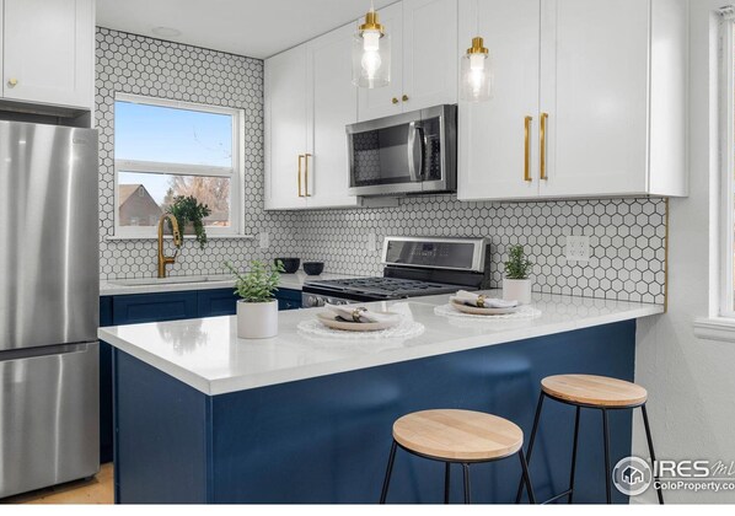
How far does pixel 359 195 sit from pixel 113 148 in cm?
155

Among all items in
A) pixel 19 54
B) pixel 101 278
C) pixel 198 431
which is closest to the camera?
pixel 198 431

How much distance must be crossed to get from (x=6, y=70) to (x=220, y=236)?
1.72 meters

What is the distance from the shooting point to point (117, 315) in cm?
327

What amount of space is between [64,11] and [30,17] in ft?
0.56

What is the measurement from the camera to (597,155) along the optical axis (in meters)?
2.42

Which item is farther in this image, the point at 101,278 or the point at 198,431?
the point at 101,278

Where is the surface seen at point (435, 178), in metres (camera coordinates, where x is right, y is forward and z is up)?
(0.33, 3.03, 0.39)

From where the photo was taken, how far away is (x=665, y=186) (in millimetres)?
2370

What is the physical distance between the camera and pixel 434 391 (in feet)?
6.27

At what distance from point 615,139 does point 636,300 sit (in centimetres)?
74

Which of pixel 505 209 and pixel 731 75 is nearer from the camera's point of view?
pixel 731 75

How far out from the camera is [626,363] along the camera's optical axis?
2.65m

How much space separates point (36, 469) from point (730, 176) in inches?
127

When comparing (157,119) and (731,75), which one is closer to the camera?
(731,75)

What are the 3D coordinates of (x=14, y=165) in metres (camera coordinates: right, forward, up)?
(-1.57, 2.77, 0.41)

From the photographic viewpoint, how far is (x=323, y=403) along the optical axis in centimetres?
165

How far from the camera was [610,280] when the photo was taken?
2736mm

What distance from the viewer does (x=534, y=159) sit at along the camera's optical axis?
263cm

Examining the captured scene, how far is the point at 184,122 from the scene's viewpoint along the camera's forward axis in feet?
13.9

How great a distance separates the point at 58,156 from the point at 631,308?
2610 mm

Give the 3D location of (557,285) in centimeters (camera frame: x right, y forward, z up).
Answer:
(90, 295, -13)

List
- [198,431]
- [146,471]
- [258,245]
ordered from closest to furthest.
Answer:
[198,431], [146,471], [258,245]
